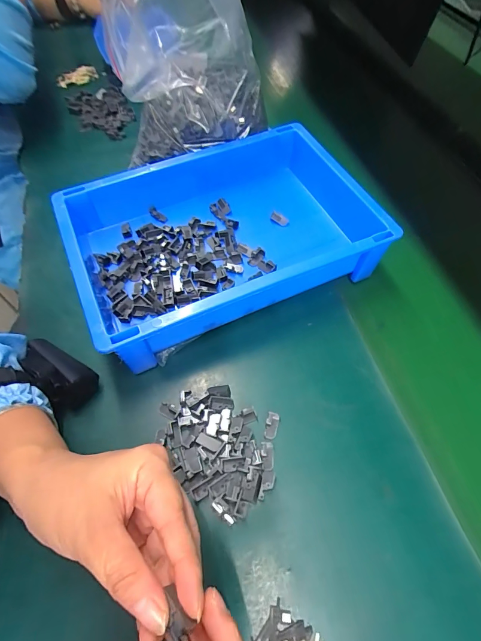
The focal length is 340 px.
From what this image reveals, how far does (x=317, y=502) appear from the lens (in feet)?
0.901

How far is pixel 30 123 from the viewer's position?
51.9 centimetres

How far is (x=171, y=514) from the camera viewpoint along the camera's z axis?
178 millimetres

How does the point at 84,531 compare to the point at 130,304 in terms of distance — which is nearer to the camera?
the point at 84,531

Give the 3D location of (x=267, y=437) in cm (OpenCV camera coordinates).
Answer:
(2.4, 10.3, 29.9)

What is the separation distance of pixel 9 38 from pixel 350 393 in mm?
599

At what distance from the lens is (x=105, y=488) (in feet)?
0.593

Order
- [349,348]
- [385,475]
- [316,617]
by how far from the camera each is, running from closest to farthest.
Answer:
[316,617], [385,475], [349,348]

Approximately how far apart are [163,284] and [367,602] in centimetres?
31.8

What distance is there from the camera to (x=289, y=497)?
279 mm

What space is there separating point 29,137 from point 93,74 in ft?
0.706

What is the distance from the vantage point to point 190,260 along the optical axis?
375mm

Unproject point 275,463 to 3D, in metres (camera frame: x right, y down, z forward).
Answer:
(0.030, 0.123, 0.292)

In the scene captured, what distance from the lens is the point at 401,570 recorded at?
9.61 inches

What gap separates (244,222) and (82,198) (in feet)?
0.608

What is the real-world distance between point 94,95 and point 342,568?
0.736 meters

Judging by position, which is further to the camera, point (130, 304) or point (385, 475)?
point (130, 304)

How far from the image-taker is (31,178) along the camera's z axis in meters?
0.489

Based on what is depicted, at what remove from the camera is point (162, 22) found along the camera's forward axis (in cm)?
41.9

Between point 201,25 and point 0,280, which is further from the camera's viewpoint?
point 0,280

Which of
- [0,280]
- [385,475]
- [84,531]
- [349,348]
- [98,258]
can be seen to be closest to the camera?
[84,531]

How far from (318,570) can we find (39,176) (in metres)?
0.576

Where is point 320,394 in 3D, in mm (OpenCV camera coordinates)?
(75, 69, 316)
